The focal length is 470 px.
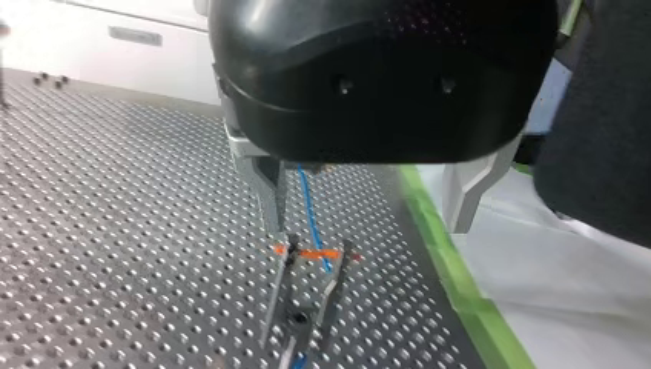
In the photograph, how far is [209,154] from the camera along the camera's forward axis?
0.637 meters

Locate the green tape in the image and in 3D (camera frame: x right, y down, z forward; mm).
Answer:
(452, 283), at (130, 90, 500)

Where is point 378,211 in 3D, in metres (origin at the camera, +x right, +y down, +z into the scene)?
(0.062, 0.016, 0.606)

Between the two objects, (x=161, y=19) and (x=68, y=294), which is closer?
(x=68, y=294)

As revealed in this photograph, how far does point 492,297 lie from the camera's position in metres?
0.495

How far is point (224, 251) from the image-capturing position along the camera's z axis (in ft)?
1.503

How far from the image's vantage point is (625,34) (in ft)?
2.293

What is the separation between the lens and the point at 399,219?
602mm

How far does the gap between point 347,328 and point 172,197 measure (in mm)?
252

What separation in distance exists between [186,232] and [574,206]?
0.651 meters

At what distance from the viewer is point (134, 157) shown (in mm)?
583

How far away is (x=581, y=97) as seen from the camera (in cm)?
78.0

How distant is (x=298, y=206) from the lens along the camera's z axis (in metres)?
0.568

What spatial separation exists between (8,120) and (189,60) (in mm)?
403

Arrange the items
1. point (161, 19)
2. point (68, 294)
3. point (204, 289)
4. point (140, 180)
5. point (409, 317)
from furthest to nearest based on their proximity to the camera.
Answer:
point (161, 19), point (140, 180), point (409, 317), point (204, 289), point (68, 294)

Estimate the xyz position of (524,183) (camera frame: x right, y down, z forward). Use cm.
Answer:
(35.7, -2.8, 86.3)

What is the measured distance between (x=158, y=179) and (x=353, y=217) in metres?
0.237

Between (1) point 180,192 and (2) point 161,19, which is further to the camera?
(2) point 161,19
